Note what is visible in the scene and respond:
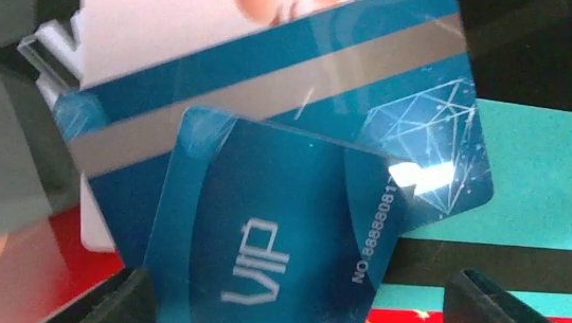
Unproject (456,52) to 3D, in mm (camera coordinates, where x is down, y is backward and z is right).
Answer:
(-24, -98, 37)

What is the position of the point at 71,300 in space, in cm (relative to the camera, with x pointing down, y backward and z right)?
(3.1, -10.6, -4.8)

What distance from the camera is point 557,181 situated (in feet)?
0.366

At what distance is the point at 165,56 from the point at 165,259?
0.145ft

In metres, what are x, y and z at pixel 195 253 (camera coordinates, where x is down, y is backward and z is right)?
(0.020, -0.103, -0.020)

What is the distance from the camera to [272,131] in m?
0.097

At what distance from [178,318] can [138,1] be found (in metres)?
0.070

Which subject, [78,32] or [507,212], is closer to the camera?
[78,32]

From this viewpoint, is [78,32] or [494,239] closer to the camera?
[78,32]

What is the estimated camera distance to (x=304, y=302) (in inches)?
4.32

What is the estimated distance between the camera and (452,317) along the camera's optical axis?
0.257 ft

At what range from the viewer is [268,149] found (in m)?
0.098

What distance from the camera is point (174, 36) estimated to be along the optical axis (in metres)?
0.090

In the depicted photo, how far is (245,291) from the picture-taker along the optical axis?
0.351ft

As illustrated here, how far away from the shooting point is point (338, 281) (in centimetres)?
10.9

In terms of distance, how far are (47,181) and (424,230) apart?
85 millimetres

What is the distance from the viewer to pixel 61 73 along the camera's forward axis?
0.091 meters

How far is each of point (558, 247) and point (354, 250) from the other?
0.055 metres

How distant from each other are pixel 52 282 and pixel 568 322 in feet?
0.431

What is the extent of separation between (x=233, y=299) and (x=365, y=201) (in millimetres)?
37
